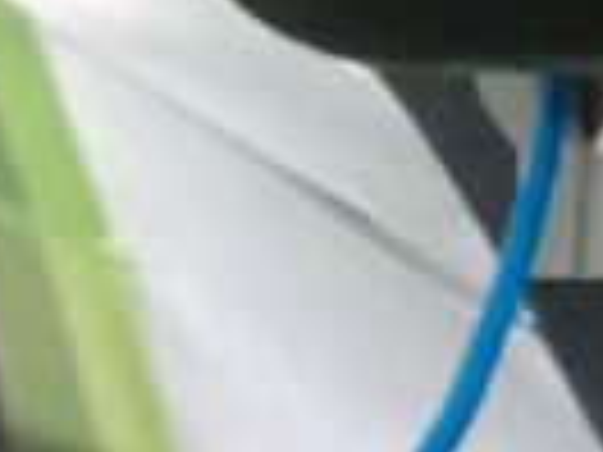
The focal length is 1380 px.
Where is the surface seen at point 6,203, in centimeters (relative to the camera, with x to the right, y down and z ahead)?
(-7.7, -0.6, 38.1)

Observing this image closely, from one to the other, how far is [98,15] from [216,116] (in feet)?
0.190

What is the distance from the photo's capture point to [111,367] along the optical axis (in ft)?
1.176

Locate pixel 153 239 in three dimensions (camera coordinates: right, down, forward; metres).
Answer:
(-0.044, 0.004, 0.427)

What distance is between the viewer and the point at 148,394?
0.363m

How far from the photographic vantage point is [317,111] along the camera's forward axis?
0.667m

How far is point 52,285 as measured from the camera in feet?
1.206

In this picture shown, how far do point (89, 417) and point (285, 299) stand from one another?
13.7 centimetres

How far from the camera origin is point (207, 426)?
37.2 centimetres

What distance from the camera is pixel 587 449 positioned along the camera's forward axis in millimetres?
580

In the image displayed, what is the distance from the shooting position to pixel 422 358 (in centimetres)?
51.3

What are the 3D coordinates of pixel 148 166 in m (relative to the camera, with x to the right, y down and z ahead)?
(-0.050, -0.020, 0.464)

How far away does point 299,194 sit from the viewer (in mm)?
549

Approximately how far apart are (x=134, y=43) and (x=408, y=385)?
171 millimetres

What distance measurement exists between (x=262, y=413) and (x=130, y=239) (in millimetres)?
65

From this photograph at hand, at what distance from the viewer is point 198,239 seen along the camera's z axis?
45.0 centimetres
